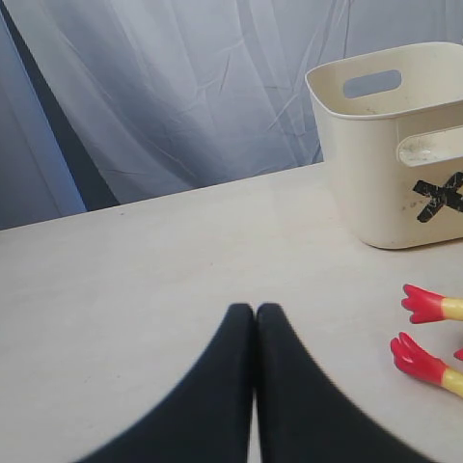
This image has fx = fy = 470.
Determine the lateral and vertical displacement of the end effector required to align it with the red feet at column 412, row 359 in the gripper's frame.
Lining up the fingers on the red feet at column 412, row 359 means moving them 10.7cm to the right and 13.6cm down.
How far past the fingertips, in the pointing direction, is the red feet at column 412, row 359?
The remaining forward travel before the fingers are even with the red feet at column 412, row 359 is 16.6cm.
